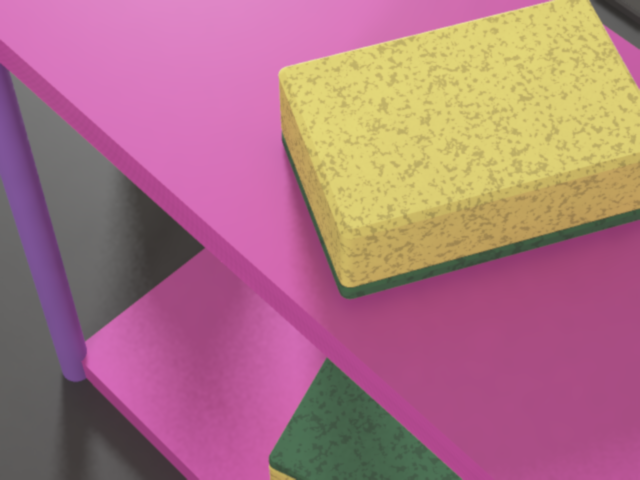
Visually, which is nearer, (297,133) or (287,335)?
(297,133)

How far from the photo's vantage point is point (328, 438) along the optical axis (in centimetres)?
65.6

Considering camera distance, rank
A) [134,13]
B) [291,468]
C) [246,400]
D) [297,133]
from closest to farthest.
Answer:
[297,133], [134,13], [291,468], [246,400]

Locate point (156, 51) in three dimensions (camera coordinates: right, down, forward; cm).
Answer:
(-5.6, -6.4, 50.5)

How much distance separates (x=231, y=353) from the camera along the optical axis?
0.71 metres

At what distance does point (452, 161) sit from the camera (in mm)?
434

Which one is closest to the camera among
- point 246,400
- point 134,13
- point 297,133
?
point 297,133

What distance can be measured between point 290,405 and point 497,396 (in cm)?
27.6

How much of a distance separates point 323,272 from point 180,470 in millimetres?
267

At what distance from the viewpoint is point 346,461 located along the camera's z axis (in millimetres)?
650

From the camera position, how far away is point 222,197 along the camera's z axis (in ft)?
1.55

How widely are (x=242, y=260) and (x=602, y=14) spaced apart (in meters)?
0.45

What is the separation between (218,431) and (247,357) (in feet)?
0.14

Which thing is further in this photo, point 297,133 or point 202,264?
point 202,264

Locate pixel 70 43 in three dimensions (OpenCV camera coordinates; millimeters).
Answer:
(-85, -67, 507)

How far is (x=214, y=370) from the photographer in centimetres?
70.8

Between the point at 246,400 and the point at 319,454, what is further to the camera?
the point at 246,400

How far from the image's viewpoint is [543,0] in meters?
0.52

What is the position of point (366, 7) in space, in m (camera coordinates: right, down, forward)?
(0.016, -0.081, 0.516)

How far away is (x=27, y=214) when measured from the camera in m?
0.60

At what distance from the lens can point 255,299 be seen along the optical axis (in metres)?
0.73

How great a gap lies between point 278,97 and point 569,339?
0.13m

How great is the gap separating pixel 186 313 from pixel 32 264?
10.8 centimetres
